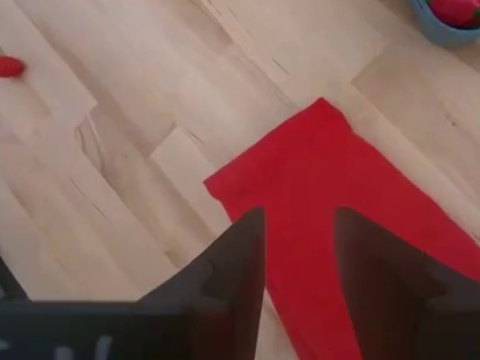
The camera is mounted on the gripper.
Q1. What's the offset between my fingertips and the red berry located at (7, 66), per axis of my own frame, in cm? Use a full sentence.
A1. For the jaws to reach the red berry located at (7, 66), they need to travel 28.3 cm left, 0.7 cm up and 29.6 cm forward.

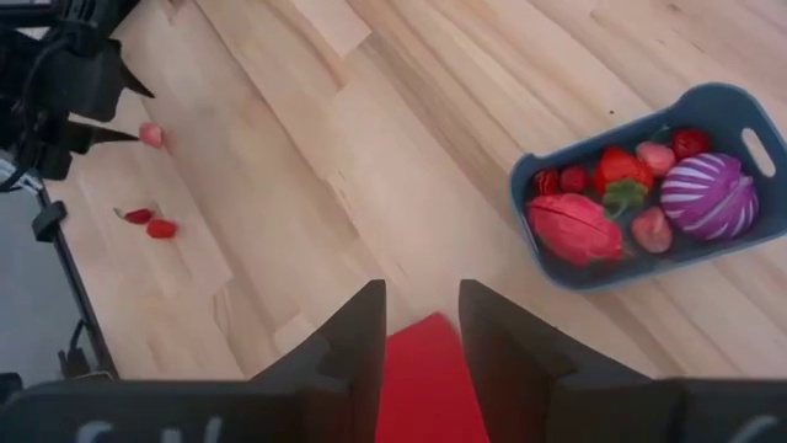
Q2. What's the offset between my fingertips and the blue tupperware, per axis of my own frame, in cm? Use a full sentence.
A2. For the jaws to reach the blue tupperware, they need to travel 20.5 cm right, 3.6 cm up and 17.6 cm forward.

